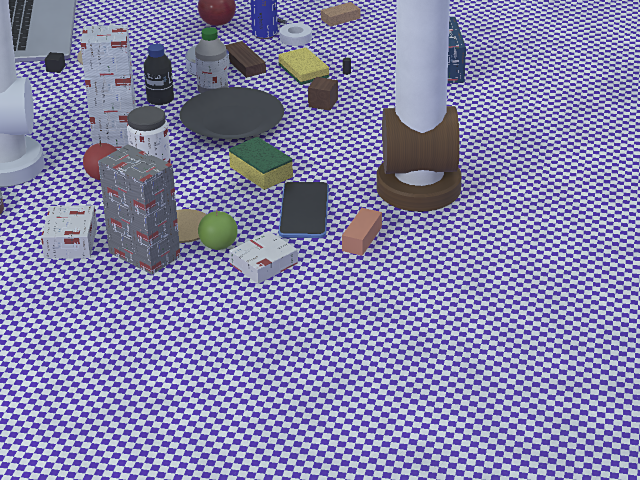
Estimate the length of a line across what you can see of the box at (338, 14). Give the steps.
Actual size ~ 8.1 cm
Endpoints: (321, 19), (359, 9)
Apparent size = sqrt((359 - 321)**2 + (19 - 9)**2) = 39 px
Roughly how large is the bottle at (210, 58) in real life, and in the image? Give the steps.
Actual size ~ 11.5 cm
Endpoints: (208, 27), (213, 88)
Apparent size = sqrt((213 - 208)**2 + (88 - 27)**2) = 61 px
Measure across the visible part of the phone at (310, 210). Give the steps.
Actual size ~ 7.6 cm
Endpoints: (281, 210), (327, 210)
Apparent size = 327 - 281 = 46 px
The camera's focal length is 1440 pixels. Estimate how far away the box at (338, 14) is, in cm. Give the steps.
Distance = focal length * actual size / apparent size = 1440 * 8.1 / 39 = 299.1 cm
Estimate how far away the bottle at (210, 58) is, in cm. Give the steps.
Distance = focal length * actual size / apparent size = 1440 * 11.5 / 61 = 271.5 cm
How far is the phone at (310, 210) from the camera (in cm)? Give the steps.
Distance = focal length * actual size / apparent size = 1440 * 7.6 / 46 = 237.9 cm
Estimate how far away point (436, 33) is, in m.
2.265
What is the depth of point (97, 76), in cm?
249.2
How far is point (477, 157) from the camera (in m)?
2.542
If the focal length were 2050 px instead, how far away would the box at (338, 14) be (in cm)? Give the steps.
Distance = focal length * actual size / apparent size = 2050 * 8.1 / 39 = 425.8 cm
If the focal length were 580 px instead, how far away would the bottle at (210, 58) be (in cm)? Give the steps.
Distance = focal length * actual size / apparent size = 580 * 11.5 / 61 = 109.3 cm
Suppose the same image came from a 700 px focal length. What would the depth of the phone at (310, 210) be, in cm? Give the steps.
Distance = focal length * actual size / apparent size = 700 * 7.6 / 46 = 115.7 cm
